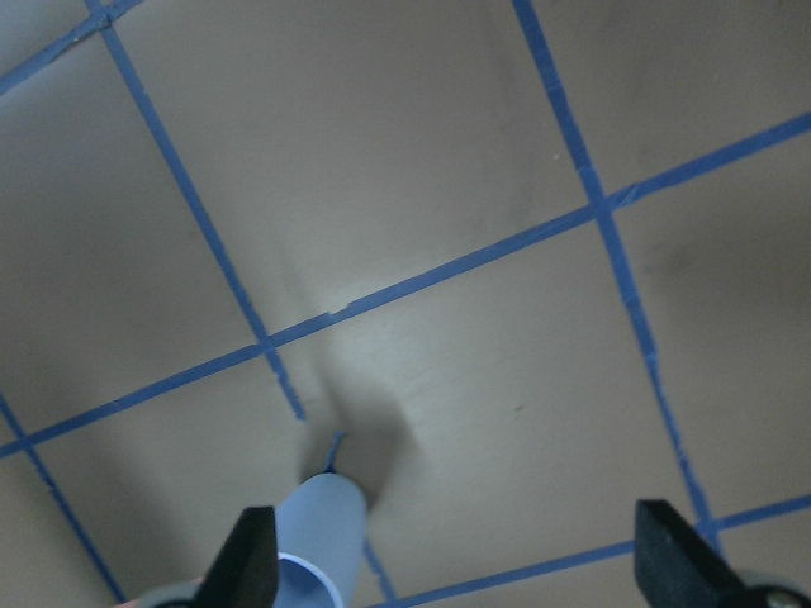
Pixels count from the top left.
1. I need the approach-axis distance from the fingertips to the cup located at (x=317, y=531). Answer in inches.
7.8 in in the pointing direction.
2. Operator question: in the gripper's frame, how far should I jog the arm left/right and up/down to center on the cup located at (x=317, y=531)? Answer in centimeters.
Go 7.0 cm left and 10.3 cm down.
